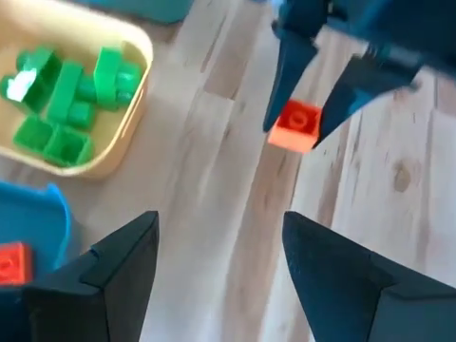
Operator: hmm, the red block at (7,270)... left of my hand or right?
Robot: left
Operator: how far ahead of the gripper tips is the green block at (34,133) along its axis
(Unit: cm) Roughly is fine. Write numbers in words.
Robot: eighteen centimetres
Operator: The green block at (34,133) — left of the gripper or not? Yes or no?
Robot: yes
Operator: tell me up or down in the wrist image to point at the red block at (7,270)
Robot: down
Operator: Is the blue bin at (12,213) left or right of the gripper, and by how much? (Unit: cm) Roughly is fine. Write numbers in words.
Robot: nineteen centimetres to the left
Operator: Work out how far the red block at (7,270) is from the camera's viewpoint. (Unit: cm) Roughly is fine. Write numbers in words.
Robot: twenty-five centimetres
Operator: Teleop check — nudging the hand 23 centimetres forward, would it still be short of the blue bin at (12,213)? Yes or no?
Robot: no
